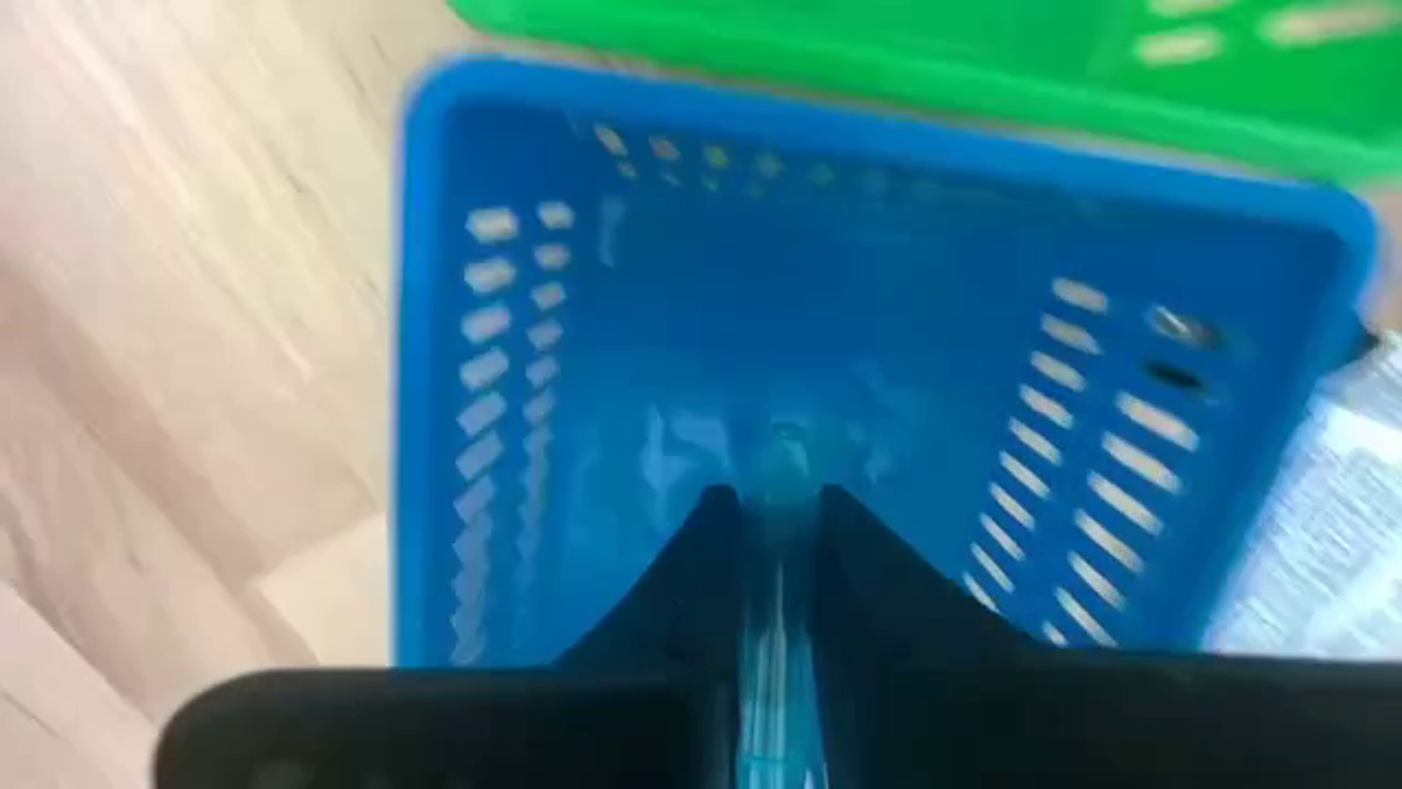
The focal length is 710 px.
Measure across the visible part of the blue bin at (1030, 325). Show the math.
Physical span ≈ 11.2 cm
Edge pixels: (400, 361), (1311, 383)
Span in the image = √((1311 - 400)² + (383 - 361)²) = 911 px
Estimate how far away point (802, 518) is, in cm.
9.3
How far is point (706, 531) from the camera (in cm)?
8.7
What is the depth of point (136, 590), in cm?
16.9
